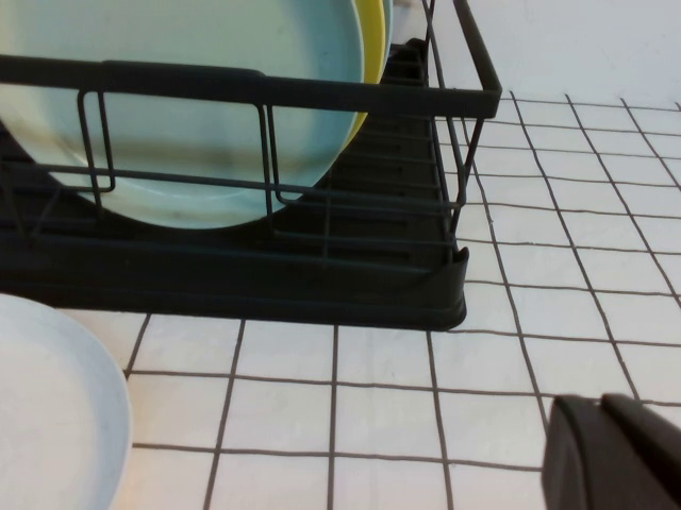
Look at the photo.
Depth to the plate at (48, 415), please.
Answer:
around 257 millimeters
What's the z-distance of the grid table at (372, 415) from the camera?
Answer:
around 264 millimeters
What is the distance between the camera and the spot at (494, 240)?
Answer:
around 357 millimeters
Calculate the distance from the plate at (48, 415) to the spot at (494, 240).
Answer:
around 237 millimeters
Given the spot at (393, 170) and the spot at (110, 462), return the one farther from the camera.
Answer:
the spot at (393, 170)
Give an estimate of the distance between the grid table at (372, 415) and the spot at (110, 462).
Answer:
around 102 millimeters
Estimate, in the real 3D scene, the distance from the spot at (128, 226) to the spot at (185, 164).
Answer:
around 45 millimeters
Tell me the distance from the viewpoint to the spot at (128, 226).
Answer:
around 340 millimeters
